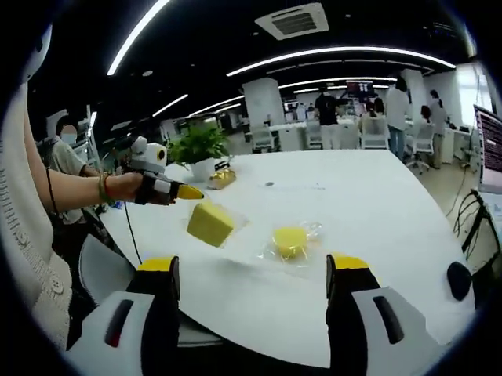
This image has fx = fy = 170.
Suppose a drawer is sized exactly for the yellow silicone block at pixel (212, 225). Could the white pillar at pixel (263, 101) go in it?
=> no
If the only one of the yellow silicone block at pixel (212, 225) and the white pillar left unmoved is the one nearest the lens, is the yellow silicone block at pixel (212, 225) left unmoved?
=> yes
If a ripple spread out evenly in all directions from the camera, which object would it pass first, the white pillar or the yellow silicone block at pixel (212, 225)?
=> the yellow silicone block
Reading the picture as a north-up map, is the white pillar further south than the small gold packet at pixel (223, 176)?
=> no
When sorting by increasing size, is it an error if the white pillar comes earlier than the yellow silicone block at pixel (212, 225)?
=> yes
